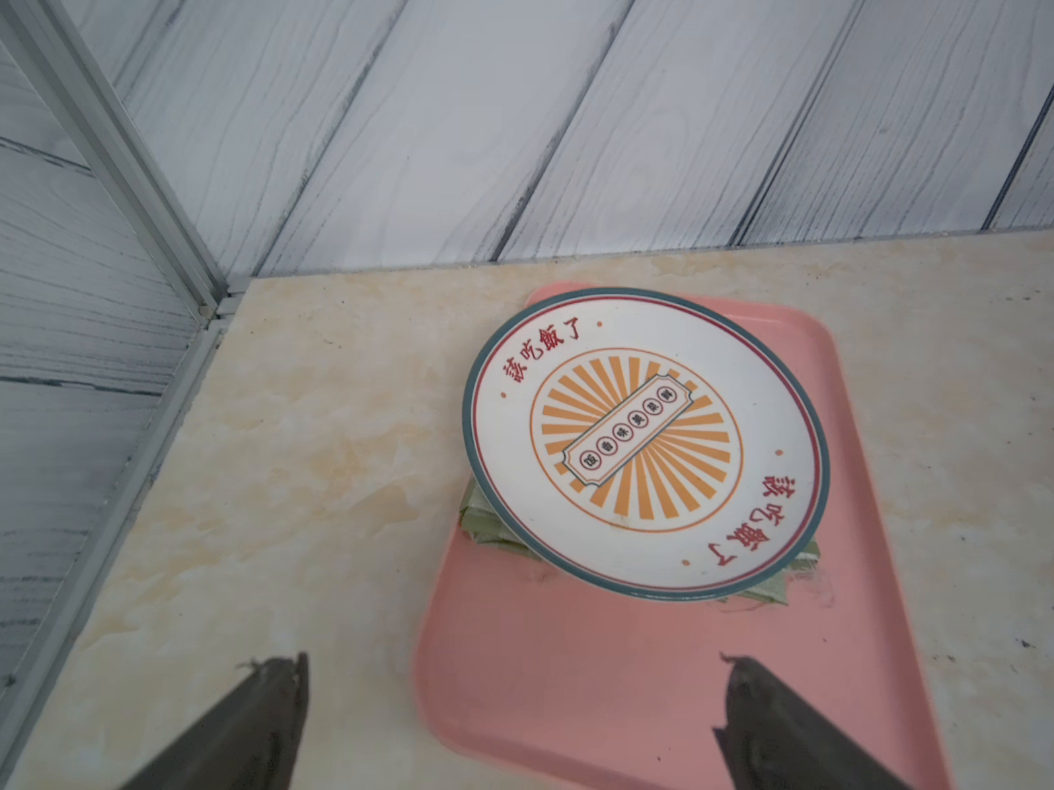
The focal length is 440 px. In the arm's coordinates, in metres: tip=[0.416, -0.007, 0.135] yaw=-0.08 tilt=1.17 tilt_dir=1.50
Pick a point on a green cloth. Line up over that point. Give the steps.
Green cloth: pixel (482, 524)
Going straight down, the gripper lands at: (505, 741)
Error right in the image ~ -0.010 m
Error up in the image ~ 0.084 m
Image right, in the arm's axes = (cos(yaw), sin(yaw)) = (cos(-0.08), sin(-0.08)) = (0.997, -0.080)
Image up, in the arm's axes = (-sin(yaw), cos(yaw)) = (0.080, 0.997)
Move = error right * image right + error up * image up = -0.010 * (0.997, -0.080) + 0.084 * (0.080, 0.997) = (-0.003, 0.085) m
Goal = tip + move = (0.416, -0.007) + (-0.003, 0.085) = (0.413, 0.078) m
Distance to move = sqrt((-0.003)**2 + 0.085**2) = 0.085 m
Lined up already (within 0.02 m)? 0.085 >= 0.02, so no
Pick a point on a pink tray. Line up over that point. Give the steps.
Pink tray: pixel (570, 681)
Going straight down, the gripper lands at: (505, 741)
Error right in the image ~ 0.029 m
Error up in the image ~ 0.021 m
Image right, in the arm's axes = (cos(yaw), sin(yaw)) = (cos(-0.08), sin(-0.08)) = (0.997, -0.080)
Image up, in the arm's axes = (-sin(yaw), cos(yaw)) = (0.080, 0.997)
Move = error right * image right + error up * image up = 0.029 * (0.997, -0.080) + 0.021 * (0.080, 0.997) = (0.031, 0.019) m
Goal = tip + move = (0.416, -0.007) + (0.031, 0.019) = (0.447, 0.012) m
Distance to move = sqrt(0.031**2 + 0.019**2) = 0.036 m
Lined up already (within 0.02 m)? 0.036 >= 0.02, so no
